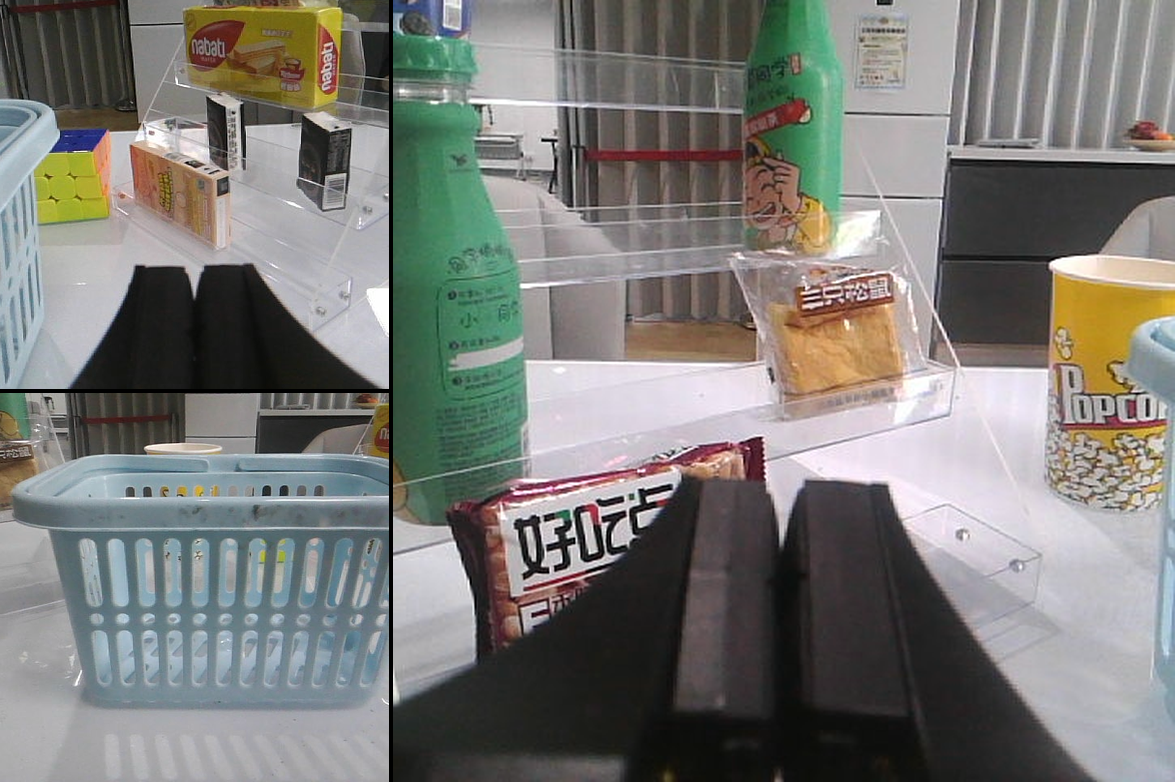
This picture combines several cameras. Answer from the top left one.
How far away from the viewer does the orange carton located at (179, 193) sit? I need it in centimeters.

around 51.8 centimeters

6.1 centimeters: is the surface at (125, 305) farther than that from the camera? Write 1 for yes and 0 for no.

1

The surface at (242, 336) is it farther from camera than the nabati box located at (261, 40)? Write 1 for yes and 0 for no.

0

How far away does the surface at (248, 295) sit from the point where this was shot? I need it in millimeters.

around 100 millimeters

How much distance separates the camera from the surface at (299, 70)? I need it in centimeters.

around 45.9 centimeters

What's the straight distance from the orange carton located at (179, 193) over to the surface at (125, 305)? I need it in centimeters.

around 42.2 centimeters

